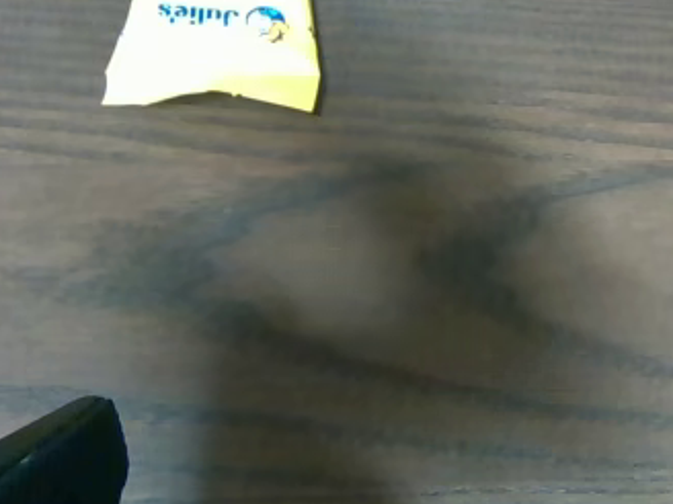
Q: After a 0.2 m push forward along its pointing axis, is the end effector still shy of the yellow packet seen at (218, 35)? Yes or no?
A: no
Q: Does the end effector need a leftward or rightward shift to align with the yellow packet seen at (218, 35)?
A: Pretty sure it's left.
